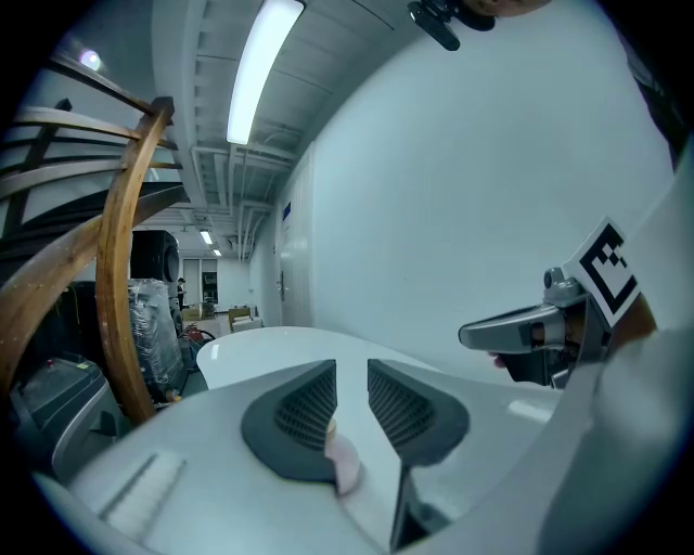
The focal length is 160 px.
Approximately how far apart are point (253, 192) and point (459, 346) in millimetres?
2729

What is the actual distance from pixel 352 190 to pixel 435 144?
39.8cm

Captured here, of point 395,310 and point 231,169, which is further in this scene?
point 231,169

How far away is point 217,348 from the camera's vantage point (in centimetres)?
51.8

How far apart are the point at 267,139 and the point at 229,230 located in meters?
2.408

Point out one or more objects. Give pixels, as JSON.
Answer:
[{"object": "small bottle", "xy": [343, 461]}]

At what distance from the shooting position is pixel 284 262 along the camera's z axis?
5.218 feet

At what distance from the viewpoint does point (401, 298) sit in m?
0.513

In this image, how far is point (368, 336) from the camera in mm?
637

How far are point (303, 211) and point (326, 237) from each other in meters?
0.445

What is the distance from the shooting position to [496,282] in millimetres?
298

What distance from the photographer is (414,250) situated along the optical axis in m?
0.471

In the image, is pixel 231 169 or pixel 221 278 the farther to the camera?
pixel 221 278

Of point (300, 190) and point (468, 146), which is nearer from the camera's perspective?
point (468, 146)

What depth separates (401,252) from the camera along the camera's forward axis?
508 millimetres

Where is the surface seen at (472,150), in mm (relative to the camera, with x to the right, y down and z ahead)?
(317, -339, 300)

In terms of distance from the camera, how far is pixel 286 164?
56.51 inches

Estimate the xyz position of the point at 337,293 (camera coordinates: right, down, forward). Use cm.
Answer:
(-6.1, 6.5, 80.6)
